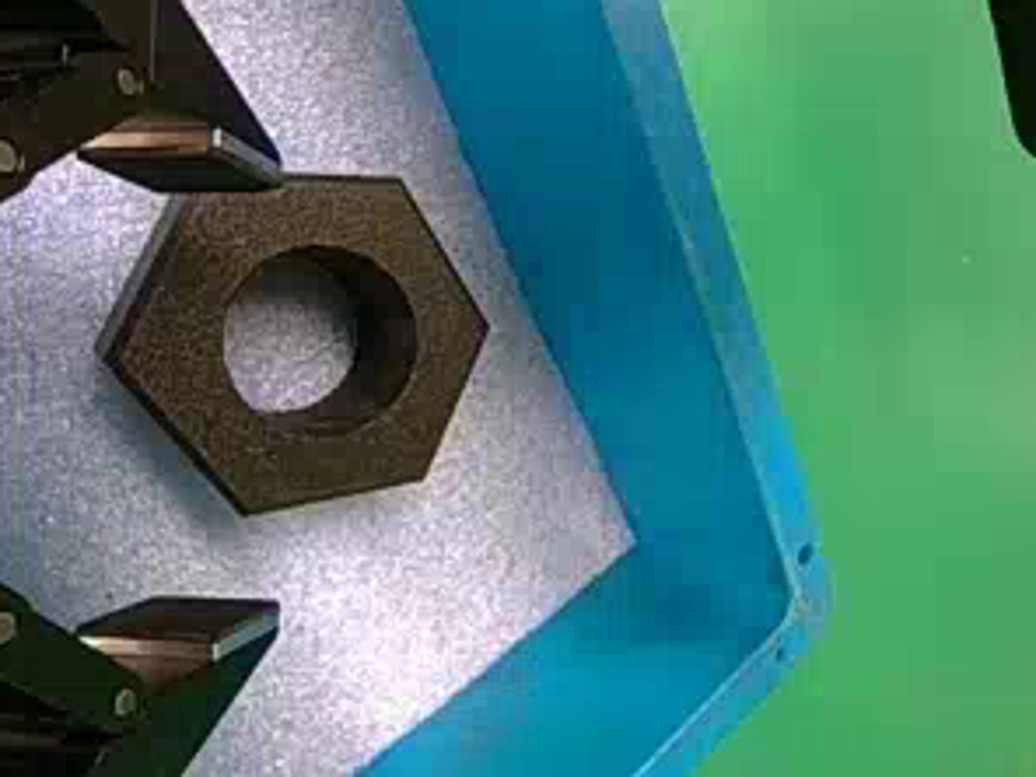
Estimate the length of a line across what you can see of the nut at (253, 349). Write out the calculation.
Actual size ≈ 9.4 cm
Edges: (119, 377), (475, 303)
Size in pixels = √((475 - 119)² + (377 - 303)²) = 364 px
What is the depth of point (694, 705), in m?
0.245
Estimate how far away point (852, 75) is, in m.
0.402
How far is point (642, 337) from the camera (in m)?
0.249
